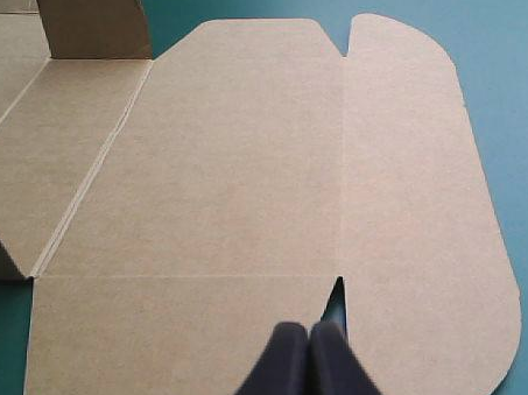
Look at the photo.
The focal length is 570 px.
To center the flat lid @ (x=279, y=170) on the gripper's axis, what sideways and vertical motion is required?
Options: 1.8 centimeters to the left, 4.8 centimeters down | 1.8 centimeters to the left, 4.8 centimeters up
1.8 centimeters to the left, 4.8 centimeters down
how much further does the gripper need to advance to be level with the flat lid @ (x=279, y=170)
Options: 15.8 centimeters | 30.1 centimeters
30.1 centimeters
